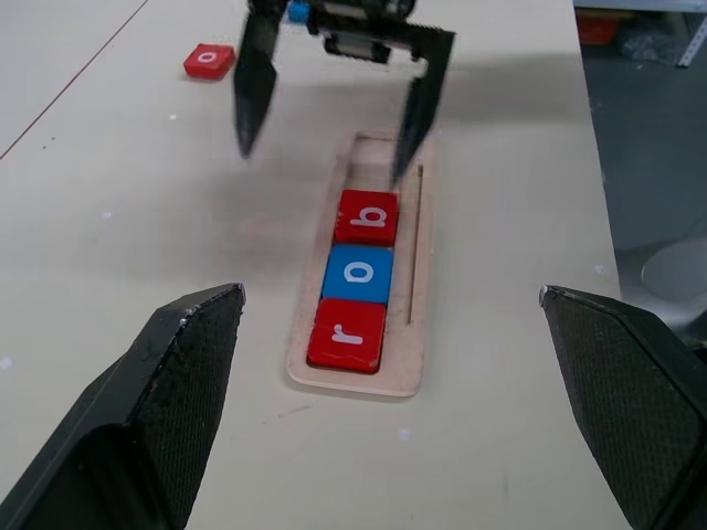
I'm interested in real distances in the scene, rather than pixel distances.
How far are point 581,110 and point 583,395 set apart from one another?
0.26 m

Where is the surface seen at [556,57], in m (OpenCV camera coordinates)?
(0.153, -0.158, 0.321)

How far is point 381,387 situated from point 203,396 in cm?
11.5

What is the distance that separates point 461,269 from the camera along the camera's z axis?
217mm

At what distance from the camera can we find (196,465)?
75 mm

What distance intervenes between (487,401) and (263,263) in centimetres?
12.4

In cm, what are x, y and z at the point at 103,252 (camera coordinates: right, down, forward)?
(-13.1, -0.9, 22.8)

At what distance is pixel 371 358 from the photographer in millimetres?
186

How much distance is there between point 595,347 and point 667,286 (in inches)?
12.89

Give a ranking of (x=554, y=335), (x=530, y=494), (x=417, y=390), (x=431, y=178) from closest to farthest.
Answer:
(x=554, y=335) < (x=530, y=494) < (x=417, y=390) < (x=431, y=178)

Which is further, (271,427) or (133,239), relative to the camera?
(133,239)

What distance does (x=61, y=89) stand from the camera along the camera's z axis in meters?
0.32

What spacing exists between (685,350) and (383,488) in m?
0.12

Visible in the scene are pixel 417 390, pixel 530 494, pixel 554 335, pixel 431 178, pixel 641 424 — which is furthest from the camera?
pixel 431 178

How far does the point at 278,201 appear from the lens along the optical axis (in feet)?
0.81

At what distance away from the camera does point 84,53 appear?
0.34 m

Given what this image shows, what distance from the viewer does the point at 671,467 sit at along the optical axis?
0.06 metres

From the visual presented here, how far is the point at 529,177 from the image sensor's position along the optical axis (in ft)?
0.83

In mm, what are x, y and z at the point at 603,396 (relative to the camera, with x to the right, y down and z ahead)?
(46, 23, 78)

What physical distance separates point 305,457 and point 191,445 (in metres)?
0.10

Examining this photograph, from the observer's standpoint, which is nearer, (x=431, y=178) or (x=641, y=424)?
(x=641, y=424)

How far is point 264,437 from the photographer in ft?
0.57

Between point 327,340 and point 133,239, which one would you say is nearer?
point 327,340
